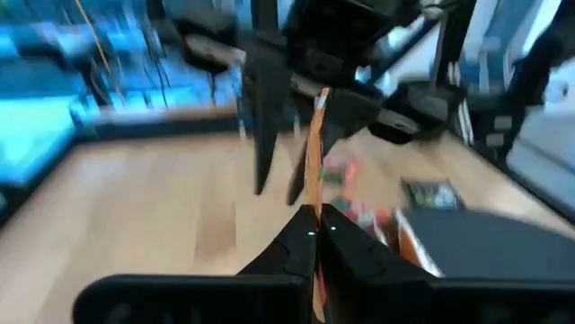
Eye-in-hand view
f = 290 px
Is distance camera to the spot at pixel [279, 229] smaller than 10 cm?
no
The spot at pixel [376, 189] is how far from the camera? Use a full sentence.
The range from the camera to the spot at pixel [376, 189] is 43.1 cm.
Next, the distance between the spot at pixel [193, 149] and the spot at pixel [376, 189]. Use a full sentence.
Going straight from the spot at pixel [193, 149] to the spot at pixel [376, 189] covers 32.8 cm.
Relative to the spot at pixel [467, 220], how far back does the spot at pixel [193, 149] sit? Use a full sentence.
The camera's distance to the spot at pixel [193, 149] is greater than its distance to the spot at pixel [467, 220] by 16.2 cm.
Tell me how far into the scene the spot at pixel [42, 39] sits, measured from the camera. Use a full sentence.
The spot at pixel [42, 39] is at a depth of 145.6 cm.
